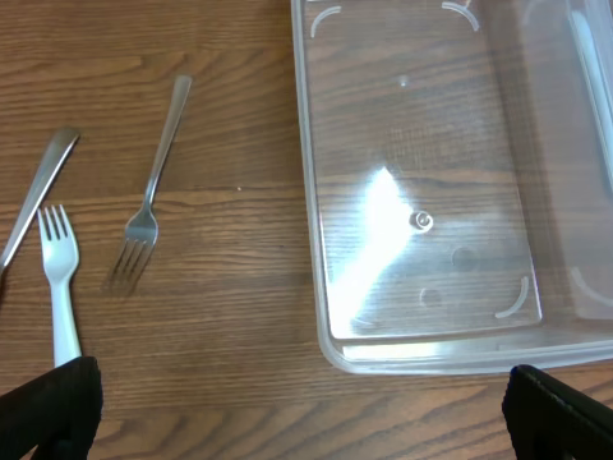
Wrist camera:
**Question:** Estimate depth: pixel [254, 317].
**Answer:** 29.6 centimeters

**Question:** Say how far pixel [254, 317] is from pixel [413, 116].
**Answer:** 20.2 centimeters

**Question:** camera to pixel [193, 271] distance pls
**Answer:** 30.2 centimeters

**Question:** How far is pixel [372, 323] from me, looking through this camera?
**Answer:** 29.8 centimeters

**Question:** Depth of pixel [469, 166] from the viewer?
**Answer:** 32.9 centimeters

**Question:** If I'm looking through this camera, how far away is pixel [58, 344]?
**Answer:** 28.5 centimeters

